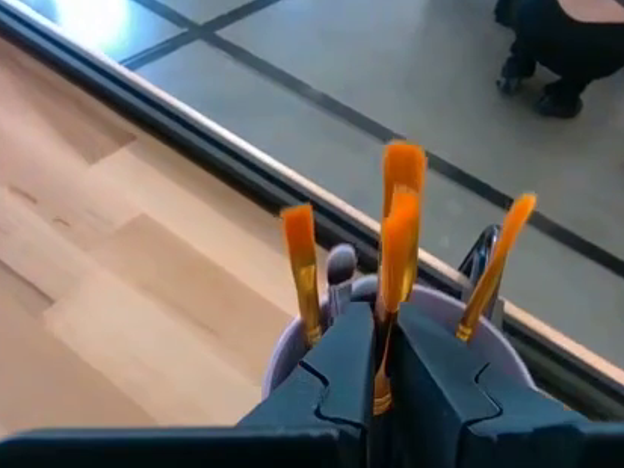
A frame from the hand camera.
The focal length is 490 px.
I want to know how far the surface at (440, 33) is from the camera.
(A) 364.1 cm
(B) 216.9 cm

(B) 216.9 cm

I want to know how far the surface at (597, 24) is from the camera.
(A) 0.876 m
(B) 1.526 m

(B) 1.526 m

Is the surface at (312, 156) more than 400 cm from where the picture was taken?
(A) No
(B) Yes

(A) No

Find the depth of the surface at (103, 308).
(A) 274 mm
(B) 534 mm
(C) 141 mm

(A) 274 mm

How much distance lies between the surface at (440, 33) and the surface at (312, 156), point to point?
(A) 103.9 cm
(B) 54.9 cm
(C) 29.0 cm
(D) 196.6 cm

(A) 103.9 cm

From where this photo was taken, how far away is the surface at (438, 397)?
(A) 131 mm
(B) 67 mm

(B) 67 mm

